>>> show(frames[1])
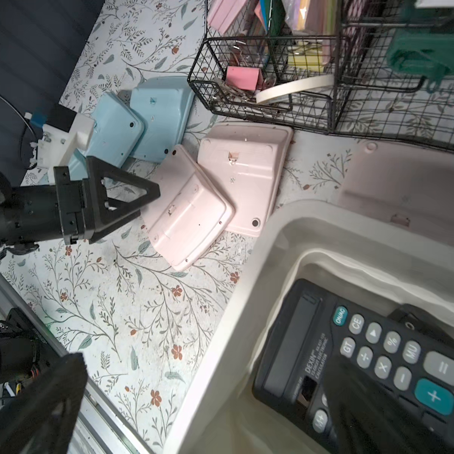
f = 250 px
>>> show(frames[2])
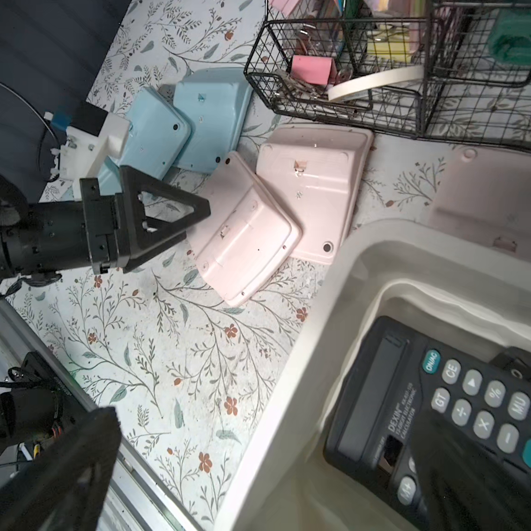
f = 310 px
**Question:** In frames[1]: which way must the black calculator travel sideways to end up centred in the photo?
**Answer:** left

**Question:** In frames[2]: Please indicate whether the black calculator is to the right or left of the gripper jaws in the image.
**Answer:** right

